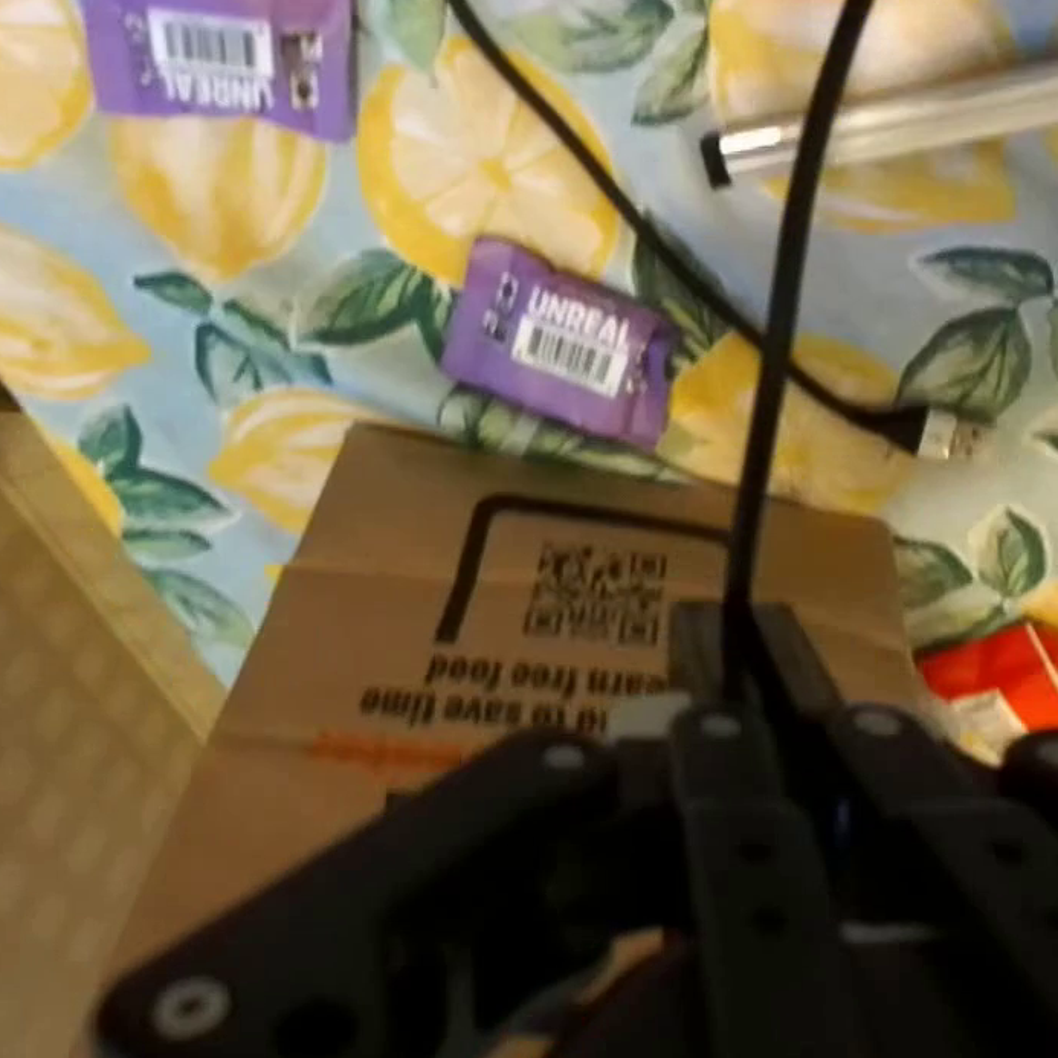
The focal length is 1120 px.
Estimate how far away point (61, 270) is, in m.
0.353
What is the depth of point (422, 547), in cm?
31.5
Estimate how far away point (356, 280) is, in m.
0.338
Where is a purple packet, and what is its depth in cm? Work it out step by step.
Position in the image: (203, 54)
Endpoints: (90, 65), (351, 65)
Span in the image = 351 - 90 = 261 px
Real span: about 7.2 cm
Distance from the camera = focal length * real span / span in the image = 1120 * 7.2 / 261 = 30.9 cm
